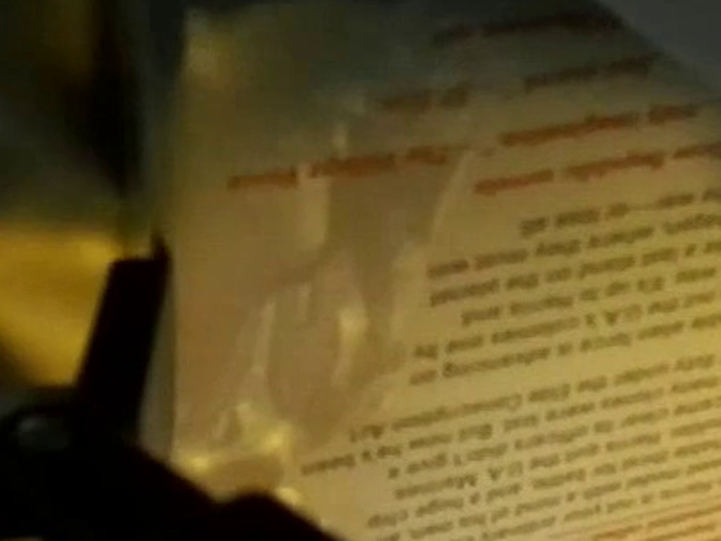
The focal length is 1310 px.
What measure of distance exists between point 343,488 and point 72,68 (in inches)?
2.83

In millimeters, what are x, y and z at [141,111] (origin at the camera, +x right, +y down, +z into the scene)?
(-23, -17, 135)

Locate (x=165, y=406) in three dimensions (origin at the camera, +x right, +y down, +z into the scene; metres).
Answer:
(-0.022, 0.015, 0.149)

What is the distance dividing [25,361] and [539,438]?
7.3cm

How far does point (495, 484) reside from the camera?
0.617 feet

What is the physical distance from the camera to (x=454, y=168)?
0.498 ft

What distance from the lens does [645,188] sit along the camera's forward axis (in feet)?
0.54

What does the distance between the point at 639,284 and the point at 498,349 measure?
0.02m

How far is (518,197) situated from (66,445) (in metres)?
0.07

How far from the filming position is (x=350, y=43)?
137 millimetres

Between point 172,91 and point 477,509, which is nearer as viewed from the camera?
point 172,91

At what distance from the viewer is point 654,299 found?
0.18m

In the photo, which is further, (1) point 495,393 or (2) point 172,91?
(1) point 495,393

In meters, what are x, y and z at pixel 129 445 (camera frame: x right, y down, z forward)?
(-0.020, 0.015, 0.114)

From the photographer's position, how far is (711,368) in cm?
19.2

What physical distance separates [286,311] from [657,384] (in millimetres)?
62

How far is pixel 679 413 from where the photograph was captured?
7.69 inches

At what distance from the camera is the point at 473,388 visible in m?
0.17

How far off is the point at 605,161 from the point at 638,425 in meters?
0.05

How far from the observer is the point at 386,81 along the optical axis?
0.463 ft

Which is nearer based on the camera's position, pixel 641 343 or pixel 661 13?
pixel 661 13
